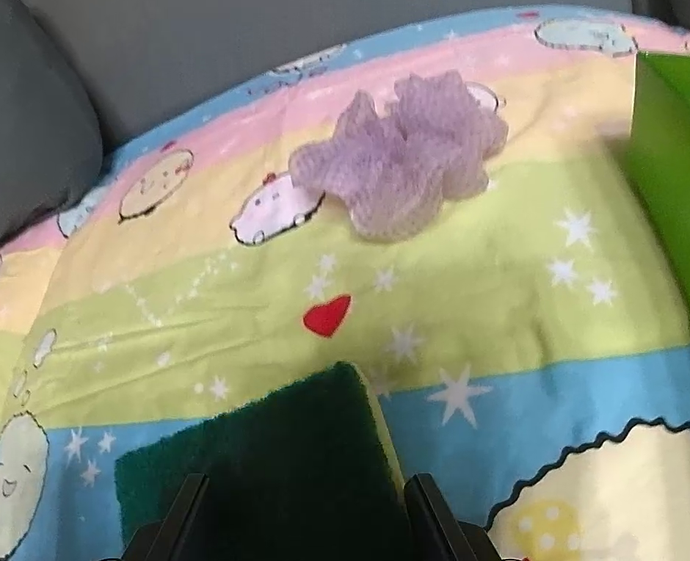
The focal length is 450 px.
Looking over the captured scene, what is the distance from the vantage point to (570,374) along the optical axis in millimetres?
162

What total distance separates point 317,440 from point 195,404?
0.13 meters

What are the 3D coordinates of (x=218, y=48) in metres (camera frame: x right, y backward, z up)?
(-0.148, -0.503, 0.299)

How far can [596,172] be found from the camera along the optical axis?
0.22 m

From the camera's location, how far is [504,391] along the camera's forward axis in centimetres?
16.8

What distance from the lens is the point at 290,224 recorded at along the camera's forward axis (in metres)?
0.28

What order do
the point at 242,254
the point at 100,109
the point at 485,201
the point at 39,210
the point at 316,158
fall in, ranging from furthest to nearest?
the point at 100,109 → the point at 39,210 → the point at 242,254 → the point at 316,158 → the point at 485,201

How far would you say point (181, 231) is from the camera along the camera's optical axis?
331 mm

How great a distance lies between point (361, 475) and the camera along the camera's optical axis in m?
0.10

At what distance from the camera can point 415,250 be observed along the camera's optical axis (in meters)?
0.23

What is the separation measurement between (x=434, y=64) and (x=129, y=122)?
1.395ft

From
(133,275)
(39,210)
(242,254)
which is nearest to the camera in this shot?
(242,254)

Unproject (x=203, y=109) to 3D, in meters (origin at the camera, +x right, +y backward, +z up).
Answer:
(-0.170, -0.524, 0.221)

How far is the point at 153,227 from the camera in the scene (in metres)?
0.36

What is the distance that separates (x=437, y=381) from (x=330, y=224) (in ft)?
0.40

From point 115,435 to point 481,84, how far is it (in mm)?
349

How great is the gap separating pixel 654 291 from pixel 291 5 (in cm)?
48.5

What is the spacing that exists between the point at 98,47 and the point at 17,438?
0.50 metres

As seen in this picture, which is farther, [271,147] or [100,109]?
[100,109]

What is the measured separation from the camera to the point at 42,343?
320 millimetres

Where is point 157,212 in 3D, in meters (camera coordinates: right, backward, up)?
(-0.162, -0.373, 0.065)

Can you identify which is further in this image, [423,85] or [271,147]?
[271,147]

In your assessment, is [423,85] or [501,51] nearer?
[423,85]
